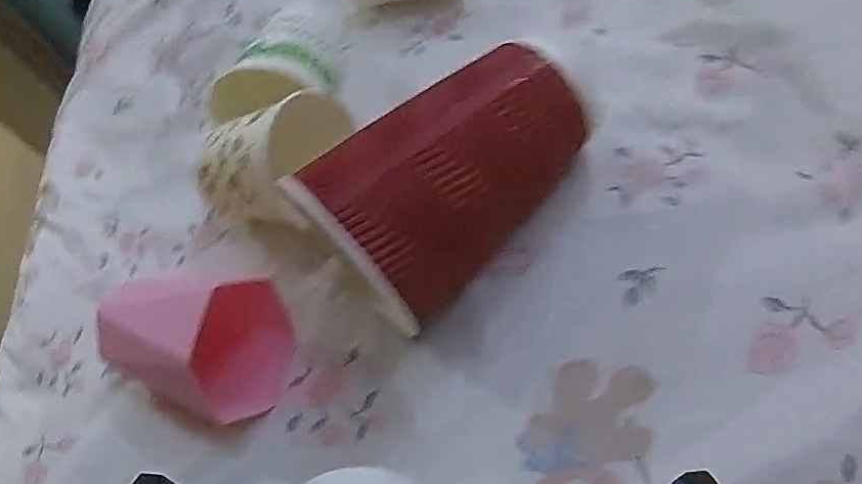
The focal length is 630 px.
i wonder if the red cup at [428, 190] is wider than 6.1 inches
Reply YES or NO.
NO.
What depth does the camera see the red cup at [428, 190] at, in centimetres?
23.6 centimetres.
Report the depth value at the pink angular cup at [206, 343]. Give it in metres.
0.258 metres.
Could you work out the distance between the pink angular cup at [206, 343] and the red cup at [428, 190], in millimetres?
114 millimetres.
